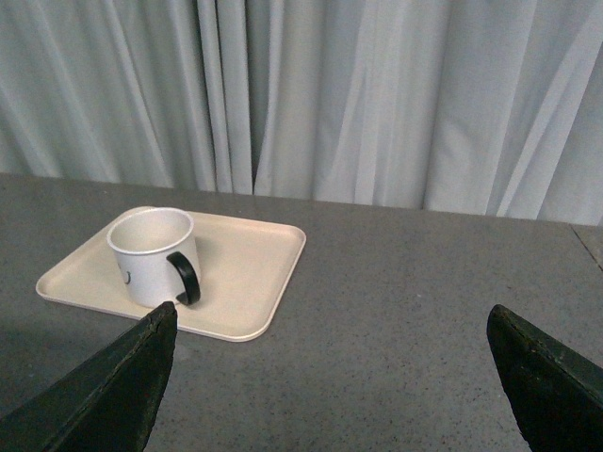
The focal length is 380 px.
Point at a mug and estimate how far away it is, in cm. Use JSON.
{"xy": [149, 266], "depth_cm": 39.7}
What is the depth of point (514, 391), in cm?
8.8
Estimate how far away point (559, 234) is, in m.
0.574
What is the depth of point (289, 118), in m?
0.608
